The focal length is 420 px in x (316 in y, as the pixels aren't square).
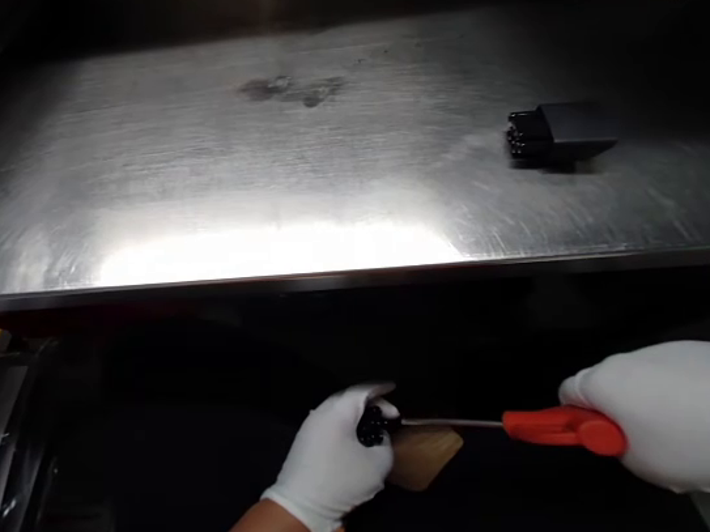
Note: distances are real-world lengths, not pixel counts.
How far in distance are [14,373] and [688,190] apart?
67.2 centimetres

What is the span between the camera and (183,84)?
34.2 cm

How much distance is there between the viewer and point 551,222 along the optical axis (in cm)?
26.0

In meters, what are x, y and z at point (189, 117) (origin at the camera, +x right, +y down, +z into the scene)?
(-0.140, -0.168, 0.316)

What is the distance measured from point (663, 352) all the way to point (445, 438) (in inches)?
11.55

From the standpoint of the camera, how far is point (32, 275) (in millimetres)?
243

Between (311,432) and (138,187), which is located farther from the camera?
(311,432)

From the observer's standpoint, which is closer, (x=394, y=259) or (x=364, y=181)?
(x=394, y=259)

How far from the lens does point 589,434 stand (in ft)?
0.857

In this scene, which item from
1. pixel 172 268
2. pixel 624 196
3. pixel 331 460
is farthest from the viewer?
pixel 331 460

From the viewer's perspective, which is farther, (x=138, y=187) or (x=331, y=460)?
(x=331, y=460)

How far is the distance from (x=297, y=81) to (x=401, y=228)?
0.710ft

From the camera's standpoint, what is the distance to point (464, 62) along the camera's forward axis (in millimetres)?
344

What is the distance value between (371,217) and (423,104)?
5.74 inches

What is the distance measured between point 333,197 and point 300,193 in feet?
0.075

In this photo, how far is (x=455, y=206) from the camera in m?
0.266

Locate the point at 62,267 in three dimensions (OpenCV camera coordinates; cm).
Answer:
(-18.7, 0.2, 24.5)

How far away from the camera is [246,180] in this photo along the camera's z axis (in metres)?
0.278

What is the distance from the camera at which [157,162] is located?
0.289 meters

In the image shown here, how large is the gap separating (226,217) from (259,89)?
18.2 cm

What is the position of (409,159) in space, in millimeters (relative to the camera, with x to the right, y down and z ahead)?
(37, -99, 285)

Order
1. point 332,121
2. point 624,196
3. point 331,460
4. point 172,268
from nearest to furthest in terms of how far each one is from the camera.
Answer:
point 172,268, point 624,196, point 332,121, point 331,460

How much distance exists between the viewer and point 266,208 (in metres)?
0.266
